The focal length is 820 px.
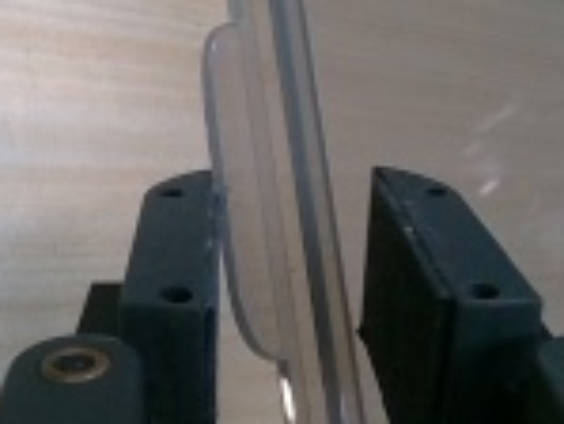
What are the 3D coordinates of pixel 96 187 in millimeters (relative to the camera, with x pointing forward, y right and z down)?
(138, -32, -4)

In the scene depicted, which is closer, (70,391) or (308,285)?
(70,391)

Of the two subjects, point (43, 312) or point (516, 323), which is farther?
point (43, 312)

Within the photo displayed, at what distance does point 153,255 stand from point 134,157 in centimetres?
6.3

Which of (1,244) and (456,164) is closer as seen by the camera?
(1,244)

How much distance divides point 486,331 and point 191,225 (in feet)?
0.112

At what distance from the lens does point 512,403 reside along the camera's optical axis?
81 millimetres

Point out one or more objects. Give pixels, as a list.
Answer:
- clear plastic lid [558, 149]

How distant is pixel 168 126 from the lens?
0.154 meters

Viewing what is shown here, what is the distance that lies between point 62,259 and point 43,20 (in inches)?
1.80

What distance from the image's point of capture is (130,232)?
13.8cm

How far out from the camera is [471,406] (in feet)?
0.269

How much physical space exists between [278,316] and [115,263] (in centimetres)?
3.1

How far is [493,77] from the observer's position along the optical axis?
0.247m

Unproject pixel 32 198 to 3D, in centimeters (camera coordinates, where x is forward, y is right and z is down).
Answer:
(13.0, -4.0, -0.2)

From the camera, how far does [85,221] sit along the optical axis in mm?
134

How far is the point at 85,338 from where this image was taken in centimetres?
7.5

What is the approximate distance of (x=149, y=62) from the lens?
158mm
